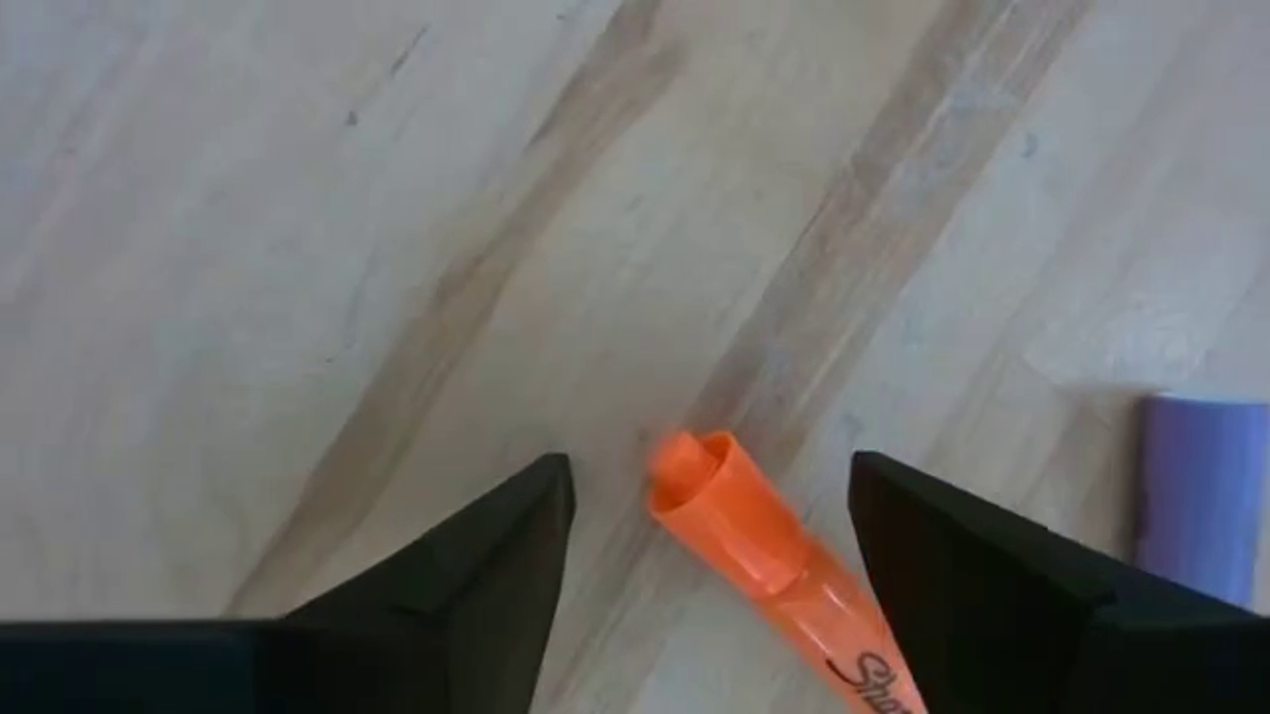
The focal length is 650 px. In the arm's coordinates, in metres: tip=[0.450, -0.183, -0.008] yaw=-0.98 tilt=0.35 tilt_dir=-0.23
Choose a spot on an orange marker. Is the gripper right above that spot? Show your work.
Orange marker: at (764, 556)
Spot straight below the gripper: (699, 476)
Error right in the picture ≈ 0.006 m
Error up in the picture ≈ -0.010 m
Picture right, in the arm's axes = (cos(yaw), sin(yaw)) = (cos(-0.98), sin(-0.98)) = (0.557, -0.830)
Picture up, in the arm's axes = (-sin(yaw), cos(yaw)) = (0.830, 0.557)
Move = error right * picture right + error up * picture up = 0.006 * (0.557, -0.830) + (-0.010) * (0.830, 0.557) = (-0.005, -0.011) m
Target = tip + move = (0.450, -0.183) + (-0.005, -0.011) = (0.445, -0.194) m
Length of the move = sqrt((-0.005)^2 + (-0.011)^2) = 0.012 m
Lined up (within 0.02 m)? 0.012 < 0.02, so yes
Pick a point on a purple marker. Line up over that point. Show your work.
Purple marker: at (1201, 494)
Spot straight below the gripper: (699, 476)
Error right in the picture ≈ 0.093 m
Error up in the picture ≈ -0.007 m
Picture right, in the arm's axes = (cos(yaw), sin(yaw)) = (cos(-0.98), sin(-0.98)) = (0.557, -0.830)
Picture up, in the arm's axes = (-sin(yaw), cos(yaw)) = (0.830, 0.557)
Move = error right * picture right + error up * picture up = 0.093 * (0.557, -0.830) + (-0.007) * (0.830, 0.557) = (0.046, -0.081) m
Target = tip + move = (0.450, -0.183) + (0.046, -0.081) = (0.496, -0.264) m
Length of the move = sqrt(0.046^2 + (-0.081)^2) = 0.093 m
Already lined up (within 0.02 m)? 0.093 >= 0.02, so no
